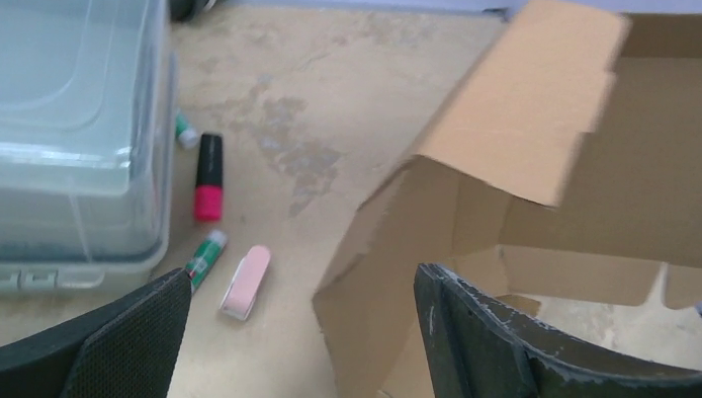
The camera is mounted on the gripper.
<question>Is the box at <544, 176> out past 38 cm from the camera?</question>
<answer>no</answer>
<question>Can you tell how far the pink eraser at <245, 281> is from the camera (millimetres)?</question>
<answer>approximately 396 mm</answer>
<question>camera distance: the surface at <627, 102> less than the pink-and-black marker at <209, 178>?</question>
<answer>yes</answer>
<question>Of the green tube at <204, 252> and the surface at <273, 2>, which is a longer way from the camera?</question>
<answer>the surface at <273, 2></answer>
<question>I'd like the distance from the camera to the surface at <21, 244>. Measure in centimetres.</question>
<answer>approximately 25.5 cm</answer>
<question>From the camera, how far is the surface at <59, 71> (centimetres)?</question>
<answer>approximately 23.0 cm</answer>
